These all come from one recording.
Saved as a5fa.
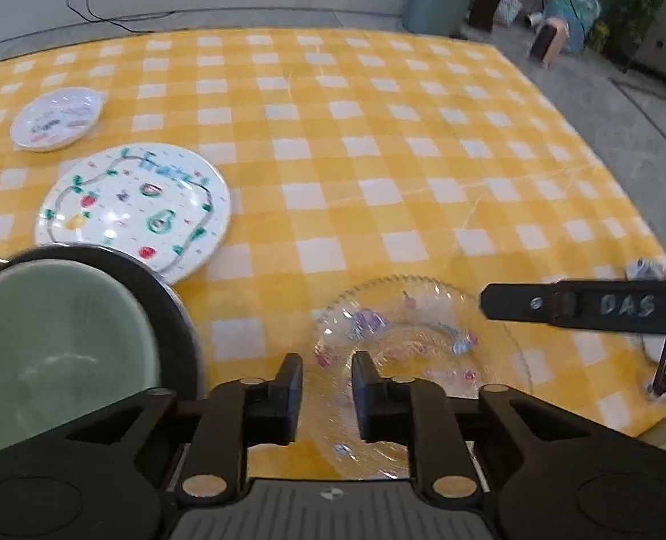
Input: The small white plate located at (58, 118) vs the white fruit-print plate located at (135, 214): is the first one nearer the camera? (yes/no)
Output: no
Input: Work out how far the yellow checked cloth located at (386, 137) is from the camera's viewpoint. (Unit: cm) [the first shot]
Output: 37.7
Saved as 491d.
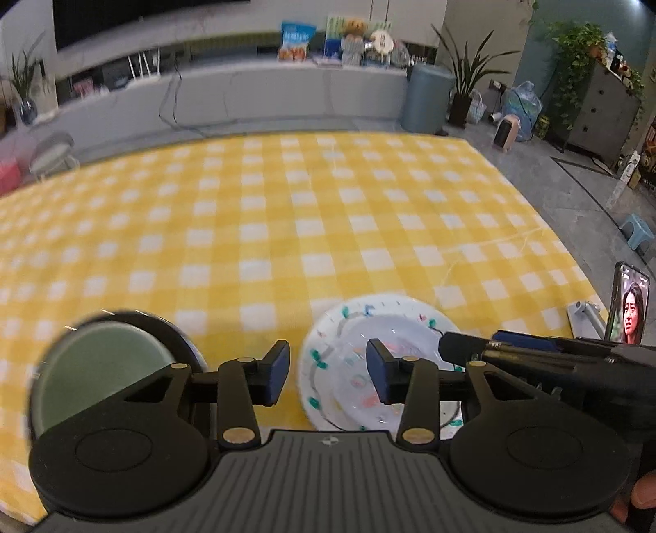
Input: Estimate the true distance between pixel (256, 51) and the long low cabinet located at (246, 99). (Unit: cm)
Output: 35.1
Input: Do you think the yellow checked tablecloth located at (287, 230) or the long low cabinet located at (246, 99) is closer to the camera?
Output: yellow checked tablecloth
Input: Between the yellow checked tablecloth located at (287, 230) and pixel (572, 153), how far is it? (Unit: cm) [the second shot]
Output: 296.6
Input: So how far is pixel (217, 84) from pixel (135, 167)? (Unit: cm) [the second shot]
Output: 116.5
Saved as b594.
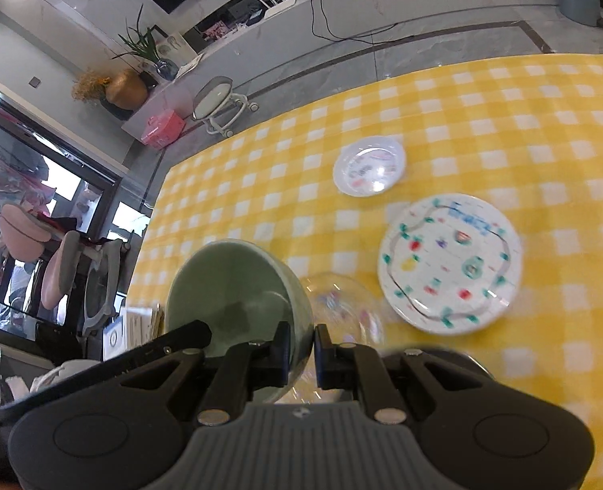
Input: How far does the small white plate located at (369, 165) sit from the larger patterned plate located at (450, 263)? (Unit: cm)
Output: 16.6
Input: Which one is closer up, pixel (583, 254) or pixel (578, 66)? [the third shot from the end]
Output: pixel (583, 254)
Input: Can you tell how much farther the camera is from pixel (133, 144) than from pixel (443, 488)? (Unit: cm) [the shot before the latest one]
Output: 120.7
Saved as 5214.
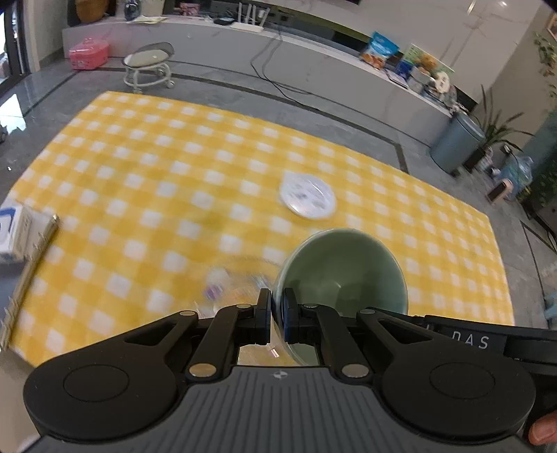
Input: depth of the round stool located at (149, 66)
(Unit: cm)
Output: 98.9
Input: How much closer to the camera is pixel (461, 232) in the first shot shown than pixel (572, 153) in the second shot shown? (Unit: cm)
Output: 163.2
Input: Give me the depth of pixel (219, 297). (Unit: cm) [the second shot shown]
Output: 26.5
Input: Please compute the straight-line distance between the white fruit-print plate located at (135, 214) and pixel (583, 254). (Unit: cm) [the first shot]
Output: 37.3
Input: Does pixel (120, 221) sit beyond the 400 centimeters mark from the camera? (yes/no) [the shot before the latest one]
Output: no
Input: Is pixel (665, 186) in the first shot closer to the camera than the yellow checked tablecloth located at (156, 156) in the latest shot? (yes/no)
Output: no
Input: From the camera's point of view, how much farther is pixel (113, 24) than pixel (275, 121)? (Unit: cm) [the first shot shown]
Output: 85.1
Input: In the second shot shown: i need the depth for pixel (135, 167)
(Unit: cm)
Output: 40.1
